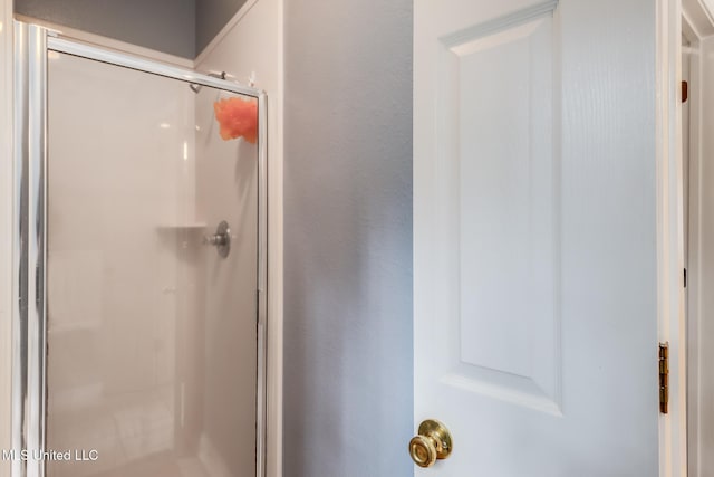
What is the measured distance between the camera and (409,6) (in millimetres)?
807

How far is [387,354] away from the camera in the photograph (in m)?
0.86

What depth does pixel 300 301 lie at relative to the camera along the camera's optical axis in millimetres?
1144

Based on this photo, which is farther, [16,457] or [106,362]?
[106,362]

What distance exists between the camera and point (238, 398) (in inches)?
54.9

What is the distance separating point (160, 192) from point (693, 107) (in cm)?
179

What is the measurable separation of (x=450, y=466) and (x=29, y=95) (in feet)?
4.20

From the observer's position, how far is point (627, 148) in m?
0.44

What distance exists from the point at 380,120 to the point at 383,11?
0.25 metres

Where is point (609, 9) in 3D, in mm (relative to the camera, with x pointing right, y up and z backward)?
(313, 283, -455)

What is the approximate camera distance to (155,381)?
1502 millimetres

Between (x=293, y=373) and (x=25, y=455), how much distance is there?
71cm

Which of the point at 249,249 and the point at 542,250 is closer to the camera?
the point at 542,250

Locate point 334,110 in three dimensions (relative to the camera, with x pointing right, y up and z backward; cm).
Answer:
(-6, 36, -102)

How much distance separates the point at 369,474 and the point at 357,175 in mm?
741

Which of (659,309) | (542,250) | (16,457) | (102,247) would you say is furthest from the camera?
(102,247)

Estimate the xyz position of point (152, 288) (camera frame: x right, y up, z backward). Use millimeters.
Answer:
(-812, -199, -1457)

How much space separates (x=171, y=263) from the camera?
4.85ft

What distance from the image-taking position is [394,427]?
84 centimetres

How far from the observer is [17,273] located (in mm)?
941

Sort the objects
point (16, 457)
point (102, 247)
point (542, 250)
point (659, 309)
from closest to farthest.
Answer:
point (659, 309)
point (542, 250)
point (16, 457)
point (102, 247)

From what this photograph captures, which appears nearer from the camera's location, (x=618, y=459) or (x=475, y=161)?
(x=618, y=459)

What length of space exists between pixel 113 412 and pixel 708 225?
81.1 inches
